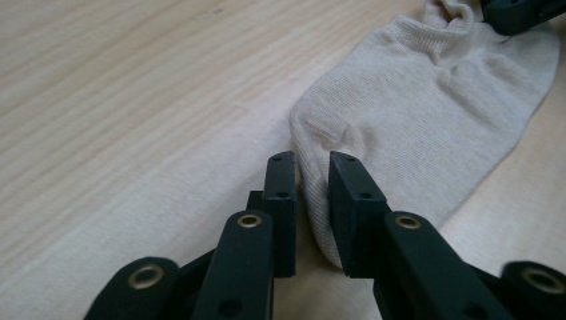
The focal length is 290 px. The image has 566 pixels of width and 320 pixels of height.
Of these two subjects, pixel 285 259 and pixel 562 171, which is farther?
pixel 562 171

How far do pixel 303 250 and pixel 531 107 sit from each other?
12.6 centimetres

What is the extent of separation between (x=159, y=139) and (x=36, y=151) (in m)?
0.048

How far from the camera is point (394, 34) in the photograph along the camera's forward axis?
0.497 feet

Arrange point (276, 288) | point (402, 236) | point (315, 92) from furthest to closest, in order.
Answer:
point (315, 92) > point (276, 288) > point (402, 236)

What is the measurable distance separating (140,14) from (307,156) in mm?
125

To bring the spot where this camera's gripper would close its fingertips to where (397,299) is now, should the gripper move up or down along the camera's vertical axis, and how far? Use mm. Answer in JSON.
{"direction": "down", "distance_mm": 24}

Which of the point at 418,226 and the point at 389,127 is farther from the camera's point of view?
the point at 389,127

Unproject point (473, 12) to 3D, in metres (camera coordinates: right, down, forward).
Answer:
(0.103, -0.080, 0.155)

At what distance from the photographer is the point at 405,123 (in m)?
0.119

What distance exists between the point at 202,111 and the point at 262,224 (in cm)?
7.9

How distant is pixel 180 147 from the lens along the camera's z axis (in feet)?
0.398

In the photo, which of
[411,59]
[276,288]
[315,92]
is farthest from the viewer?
[411,59]

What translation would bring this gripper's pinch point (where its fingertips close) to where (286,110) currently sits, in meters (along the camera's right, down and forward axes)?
(-0.008, -0.030, 0.018)

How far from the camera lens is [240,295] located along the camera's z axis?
5.0cm

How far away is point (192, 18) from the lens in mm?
155

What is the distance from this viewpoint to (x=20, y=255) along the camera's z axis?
10.0cm

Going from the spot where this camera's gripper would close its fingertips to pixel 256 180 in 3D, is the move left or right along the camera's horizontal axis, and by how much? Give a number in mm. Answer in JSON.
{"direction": "left", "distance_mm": 20}

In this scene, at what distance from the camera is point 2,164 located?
0.372 ft

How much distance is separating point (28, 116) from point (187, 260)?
0.312 feet

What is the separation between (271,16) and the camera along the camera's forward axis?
0.159 metres

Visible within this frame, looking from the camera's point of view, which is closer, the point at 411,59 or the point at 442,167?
the point at 442,167

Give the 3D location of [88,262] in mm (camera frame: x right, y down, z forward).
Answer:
(-68, 35, 100)

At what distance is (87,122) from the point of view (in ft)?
0.406

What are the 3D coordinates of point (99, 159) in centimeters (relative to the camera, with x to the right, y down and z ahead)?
(-7.4, 0.0, 11.7)

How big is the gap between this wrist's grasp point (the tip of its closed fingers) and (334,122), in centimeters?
2.5

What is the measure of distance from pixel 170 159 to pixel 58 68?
0.246ft
